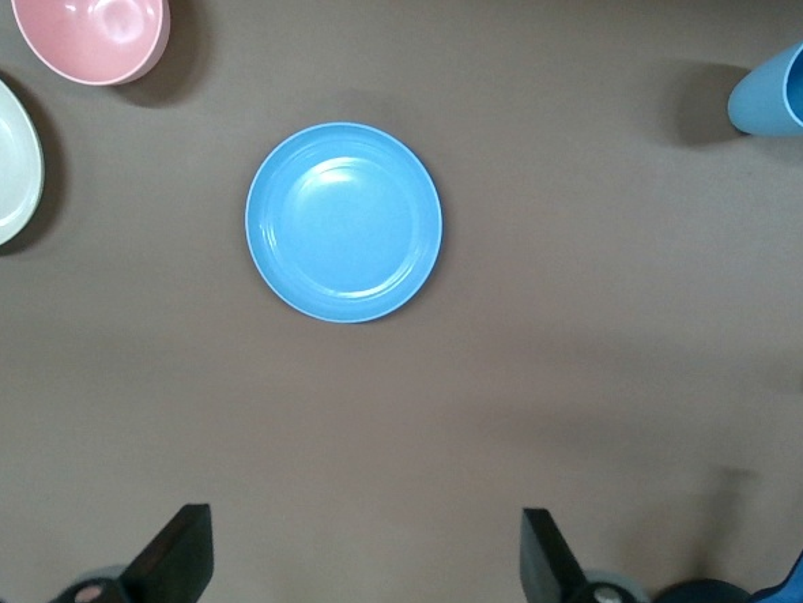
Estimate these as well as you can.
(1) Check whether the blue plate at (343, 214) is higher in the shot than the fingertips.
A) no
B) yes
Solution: B
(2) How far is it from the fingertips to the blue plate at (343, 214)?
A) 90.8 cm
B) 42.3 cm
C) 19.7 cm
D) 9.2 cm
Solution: B
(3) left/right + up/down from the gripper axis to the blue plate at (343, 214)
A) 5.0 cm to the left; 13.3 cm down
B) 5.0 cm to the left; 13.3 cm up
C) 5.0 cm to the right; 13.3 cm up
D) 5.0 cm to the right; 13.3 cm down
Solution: B
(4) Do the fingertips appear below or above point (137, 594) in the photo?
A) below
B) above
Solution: B
